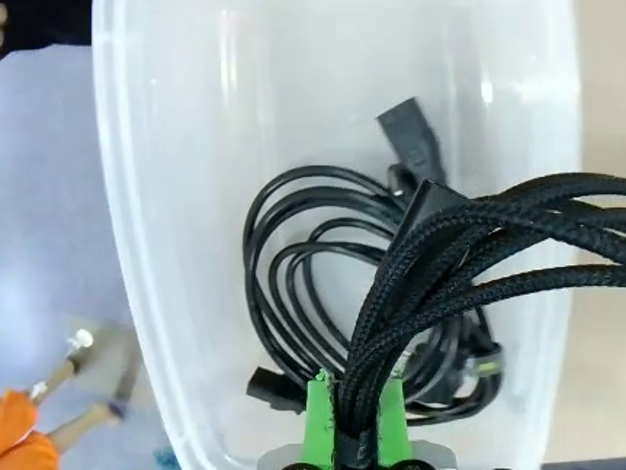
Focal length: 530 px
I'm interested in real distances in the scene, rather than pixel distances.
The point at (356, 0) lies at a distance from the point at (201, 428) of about 0.277 m.
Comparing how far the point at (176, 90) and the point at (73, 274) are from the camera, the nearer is the point at (176, 90).
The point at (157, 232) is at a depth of 0.274 m.
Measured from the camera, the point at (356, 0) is 0.297 m away.
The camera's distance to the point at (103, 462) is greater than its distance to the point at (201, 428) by 1.486 m.
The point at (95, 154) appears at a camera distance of 1.378 m.
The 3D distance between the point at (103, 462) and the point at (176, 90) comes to 1.928 m.
